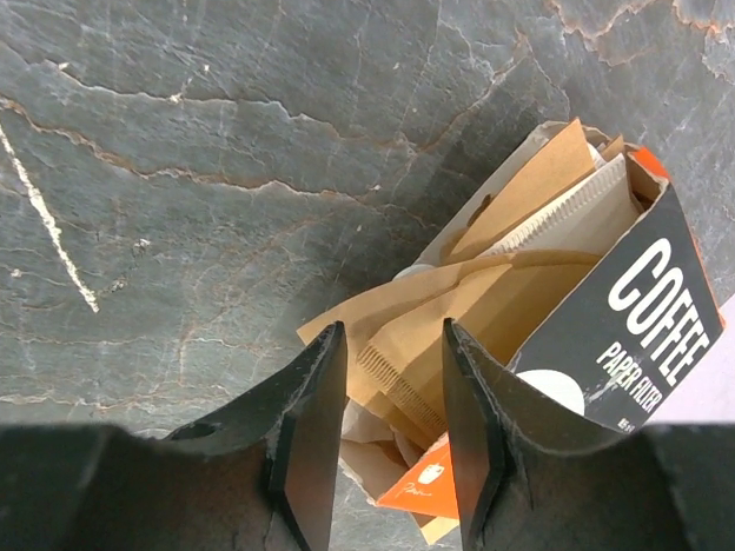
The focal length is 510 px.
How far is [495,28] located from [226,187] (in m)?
0.092

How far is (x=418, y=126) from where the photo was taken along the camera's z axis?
15.6 cm

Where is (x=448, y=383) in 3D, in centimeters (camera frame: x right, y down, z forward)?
(2.0, 2.7, 12.6)

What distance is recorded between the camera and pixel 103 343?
0.487ft

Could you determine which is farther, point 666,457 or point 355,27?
point 355,27

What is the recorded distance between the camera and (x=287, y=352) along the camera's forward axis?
183 millimetres

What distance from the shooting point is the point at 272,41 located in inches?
4.92

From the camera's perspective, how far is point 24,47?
10.6cm

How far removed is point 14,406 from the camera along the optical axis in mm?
147

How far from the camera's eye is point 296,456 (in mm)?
75

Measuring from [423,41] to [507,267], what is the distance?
7.0 centimetres

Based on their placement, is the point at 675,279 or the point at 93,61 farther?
the point at 675,279

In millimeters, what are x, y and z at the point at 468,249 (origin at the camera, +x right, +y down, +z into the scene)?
(32, -8, 159)

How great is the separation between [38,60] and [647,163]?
0.522 feet

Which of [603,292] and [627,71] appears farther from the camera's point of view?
[627,71]

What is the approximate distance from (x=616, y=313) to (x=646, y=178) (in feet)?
0.147

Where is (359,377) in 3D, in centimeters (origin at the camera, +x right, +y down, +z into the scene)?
(-0.2, 3.2, 16.3)

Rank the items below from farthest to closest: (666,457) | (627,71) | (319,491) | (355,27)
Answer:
(627,71)
(355,27)
(319,491)
(666,457)

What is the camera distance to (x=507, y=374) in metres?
0.100

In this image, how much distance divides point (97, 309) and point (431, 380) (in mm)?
99

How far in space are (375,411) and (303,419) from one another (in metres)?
0.087

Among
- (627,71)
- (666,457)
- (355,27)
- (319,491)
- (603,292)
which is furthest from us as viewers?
(627,71)

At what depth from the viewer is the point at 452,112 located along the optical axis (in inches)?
6.26
